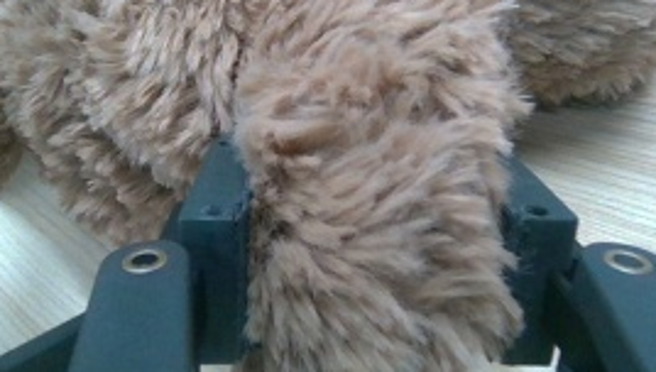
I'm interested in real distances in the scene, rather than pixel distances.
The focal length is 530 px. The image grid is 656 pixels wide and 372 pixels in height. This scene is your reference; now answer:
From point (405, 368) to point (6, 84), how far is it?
0.381 feet

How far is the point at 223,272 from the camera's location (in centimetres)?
7.5

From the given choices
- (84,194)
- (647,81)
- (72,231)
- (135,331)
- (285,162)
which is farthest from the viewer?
(72,231)

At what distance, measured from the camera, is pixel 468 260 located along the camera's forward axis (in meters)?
0.08

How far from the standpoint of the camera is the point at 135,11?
0.330 feet

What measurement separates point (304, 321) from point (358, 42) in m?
0.04

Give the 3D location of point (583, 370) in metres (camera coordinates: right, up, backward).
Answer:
(0.033, -0.023, -0.071)

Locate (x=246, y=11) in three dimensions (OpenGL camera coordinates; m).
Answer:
(-0.015, 0.031, -0.092)

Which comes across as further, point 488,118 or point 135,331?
point 488,118

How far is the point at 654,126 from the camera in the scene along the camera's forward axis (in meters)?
0.17

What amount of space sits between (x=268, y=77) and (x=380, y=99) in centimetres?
1.9

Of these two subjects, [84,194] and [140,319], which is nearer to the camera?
[140,319]

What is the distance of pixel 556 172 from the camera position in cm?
16.6

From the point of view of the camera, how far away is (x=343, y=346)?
0.07 meters

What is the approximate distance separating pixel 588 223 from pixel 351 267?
0.335ft

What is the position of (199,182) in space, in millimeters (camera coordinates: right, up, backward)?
(-20, 1, -82)

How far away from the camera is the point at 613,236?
146 millimetres

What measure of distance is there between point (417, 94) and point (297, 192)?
0.92 inches

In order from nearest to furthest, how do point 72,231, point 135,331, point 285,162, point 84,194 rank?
point 135,331
point 285,162
point 84,194
point 72,231

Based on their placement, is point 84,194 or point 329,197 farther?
point 84,194

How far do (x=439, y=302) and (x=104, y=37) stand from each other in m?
0.08

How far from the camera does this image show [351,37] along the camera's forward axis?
0.08 meters

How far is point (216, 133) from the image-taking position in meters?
0.09
